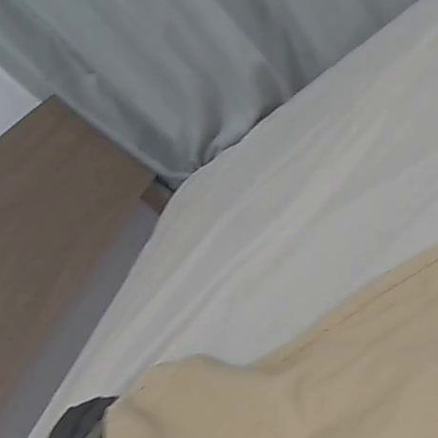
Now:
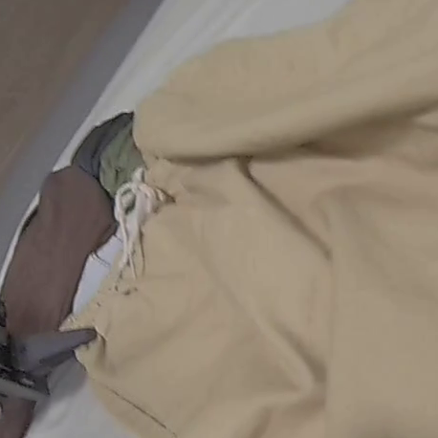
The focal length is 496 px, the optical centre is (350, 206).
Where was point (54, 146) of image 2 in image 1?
[33, 407]
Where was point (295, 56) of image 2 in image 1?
[260, 415]
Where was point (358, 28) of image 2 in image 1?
[324, 392]
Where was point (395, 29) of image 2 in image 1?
[362, 408]
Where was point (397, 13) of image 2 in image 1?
[364, 382]
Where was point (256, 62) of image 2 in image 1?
[223, 406]
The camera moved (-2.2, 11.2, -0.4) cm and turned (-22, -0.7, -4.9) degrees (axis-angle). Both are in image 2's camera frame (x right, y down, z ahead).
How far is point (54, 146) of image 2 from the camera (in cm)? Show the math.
Same point in image 1: (33, 407)
Lens distortion: too large to triangulate
Depth by eye ≈ 98.7 cm
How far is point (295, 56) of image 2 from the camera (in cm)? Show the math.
Same point in image 1: (260, 415)
Lens distortion: too large to triangulate
Depth by eye ≈ 34.4 cm
